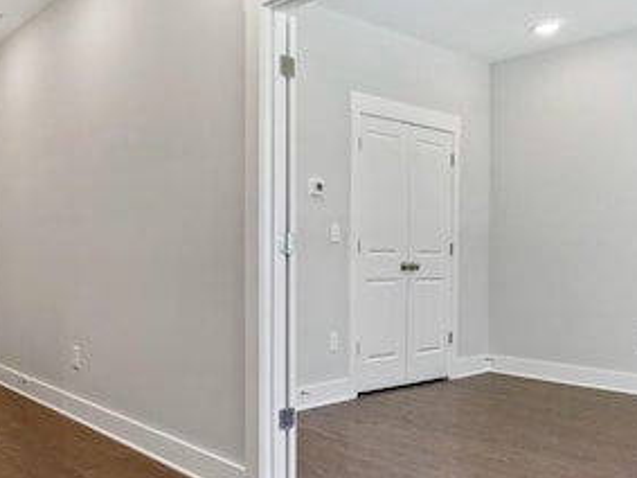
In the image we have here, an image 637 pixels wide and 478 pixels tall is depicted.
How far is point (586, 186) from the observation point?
214 inches

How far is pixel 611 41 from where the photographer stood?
534 cm

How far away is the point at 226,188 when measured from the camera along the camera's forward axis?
8.85ft

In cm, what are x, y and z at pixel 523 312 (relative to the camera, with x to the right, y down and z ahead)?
(158, 62, 568)

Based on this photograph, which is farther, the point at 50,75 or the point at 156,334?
the point at 50,75

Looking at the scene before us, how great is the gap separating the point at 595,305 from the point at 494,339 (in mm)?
830

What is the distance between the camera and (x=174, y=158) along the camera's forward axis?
296 centimetres

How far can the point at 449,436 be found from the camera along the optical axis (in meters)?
3.69

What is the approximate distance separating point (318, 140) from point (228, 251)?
180 centimetres

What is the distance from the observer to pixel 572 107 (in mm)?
5510

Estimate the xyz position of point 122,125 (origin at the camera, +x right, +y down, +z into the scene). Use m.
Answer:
(-1.06, -0.62, 3.28)

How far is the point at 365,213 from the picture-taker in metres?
4.69

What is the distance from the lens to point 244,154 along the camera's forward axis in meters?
2.60

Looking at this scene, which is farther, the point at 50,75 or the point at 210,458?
the point at 50,75

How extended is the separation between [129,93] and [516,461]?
2.67 metres

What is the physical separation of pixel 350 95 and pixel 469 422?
226 cm

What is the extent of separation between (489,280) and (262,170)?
3.78 metres

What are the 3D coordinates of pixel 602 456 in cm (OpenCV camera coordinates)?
(134, 109, 350)

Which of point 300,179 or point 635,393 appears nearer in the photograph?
point 300,179

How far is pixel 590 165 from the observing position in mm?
5406

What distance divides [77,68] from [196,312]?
6.03 ft

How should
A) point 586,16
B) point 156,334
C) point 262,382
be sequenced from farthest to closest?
point 586,16 → point 156,334 → point 262,382

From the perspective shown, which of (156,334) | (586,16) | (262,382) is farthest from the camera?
(586,16)
